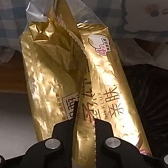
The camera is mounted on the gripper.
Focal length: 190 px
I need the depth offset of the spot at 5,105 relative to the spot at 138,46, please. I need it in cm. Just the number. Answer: 18.8
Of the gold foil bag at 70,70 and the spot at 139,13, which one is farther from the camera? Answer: spot at 139,13
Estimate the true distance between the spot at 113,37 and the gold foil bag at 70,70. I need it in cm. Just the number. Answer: 11.7
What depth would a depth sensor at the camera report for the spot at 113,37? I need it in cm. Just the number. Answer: 23.3
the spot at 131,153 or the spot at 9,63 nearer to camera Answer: spot at 131,153
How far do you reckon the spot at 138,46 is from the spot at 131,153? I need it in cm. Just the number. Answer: 31.7
